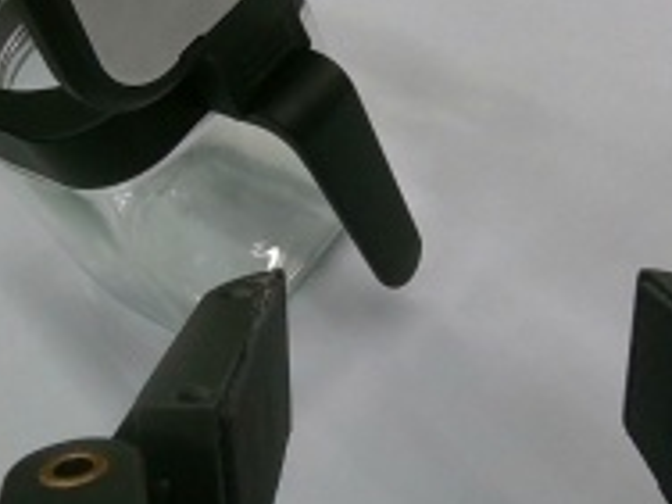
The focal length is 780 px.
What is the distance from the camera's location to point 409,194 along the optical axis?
0.743ft

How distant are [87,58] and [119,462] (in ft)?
0.212

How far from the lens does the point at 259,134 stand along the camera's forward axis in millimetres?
260

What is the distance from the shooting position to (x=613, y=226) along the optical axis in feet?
0.655

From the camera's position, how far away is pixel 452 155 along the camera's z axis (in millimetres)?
231

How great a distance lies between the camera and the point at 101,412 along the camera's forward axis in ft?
0.688

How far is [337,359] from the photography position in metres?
0.199

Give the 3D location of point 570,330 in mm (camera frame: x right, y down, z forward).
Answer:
(57, 19, 185)

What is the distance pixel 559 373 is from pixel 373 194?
0.203ft

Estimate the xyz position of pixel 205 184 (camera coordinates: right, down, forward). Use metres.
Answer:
(-0.041, -0.021, 0.253)

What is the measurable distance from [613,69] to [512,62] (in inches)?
1.25

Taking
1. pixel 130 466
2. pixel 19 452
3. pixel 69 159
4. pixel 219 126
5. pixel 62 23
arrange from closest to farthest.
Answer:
pixel 130 466 → pixel 62 23 → pixel 69 159 → pixel 19 452 → pixel 219 126

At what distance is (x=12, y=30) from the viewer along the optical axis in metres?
0.187

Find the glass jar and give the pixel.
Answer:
[180, 212]

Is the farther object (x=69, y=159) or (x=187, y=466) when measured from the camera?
(x=69, y=159)

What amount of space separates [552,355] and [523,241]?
0.036m

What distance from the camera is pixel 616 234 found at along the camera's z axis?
0.650 feet

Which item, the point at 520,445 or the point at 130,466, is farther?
the point at 520,445
